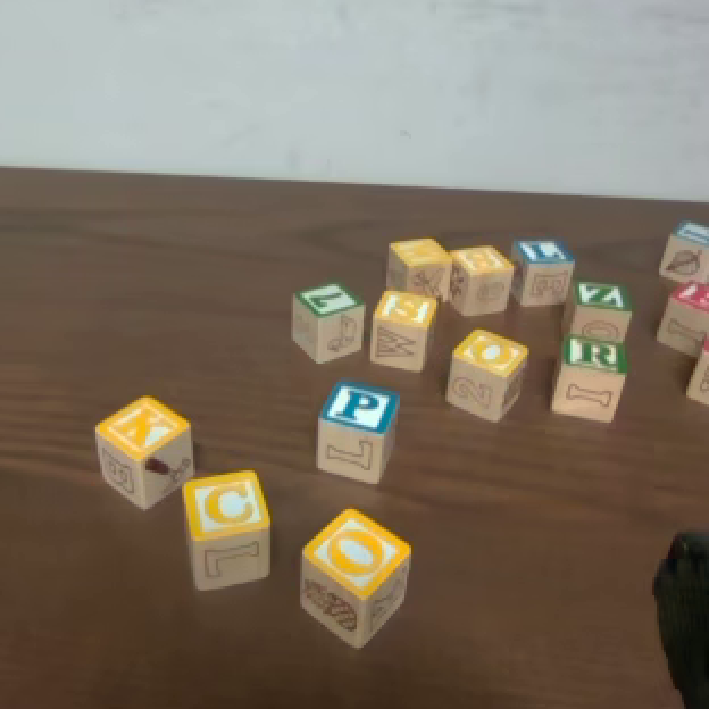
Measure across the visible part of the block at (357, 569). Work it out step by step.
Real span ≈ 4.1 cm
Edge pixels: (319, 621), (387, 530)
Span in the image = √((387 − 319)² + (621 − 530)²) = 114 px
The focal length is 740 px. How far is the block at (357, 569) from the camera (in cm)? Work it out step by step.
Distance = focal length × real span / span in the image = 740 × 4.1 / 114 = 26.6 cm
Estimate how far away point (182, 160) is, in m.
0.622
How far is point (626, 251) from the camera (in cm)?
52.5
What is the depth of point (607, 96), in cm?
56.4
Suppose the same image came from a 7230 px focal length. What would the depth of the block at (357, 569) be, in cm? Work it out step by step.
Distance = focal length × real span / span in the image = 7230 × 4.1 / 114 = 260.0 cm
